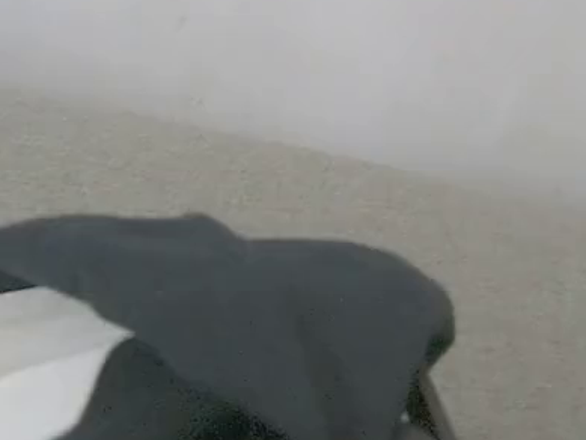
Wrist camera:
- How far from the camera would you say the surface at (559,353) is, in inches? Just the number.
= 12.9
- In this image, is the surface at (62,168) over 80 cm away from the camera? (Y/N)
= N
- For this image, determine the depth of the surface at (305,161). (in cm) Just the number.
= 41.0
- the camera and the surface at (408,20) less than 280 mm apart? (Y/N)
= N
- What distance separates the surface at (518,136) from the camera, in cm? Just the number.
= 51.4
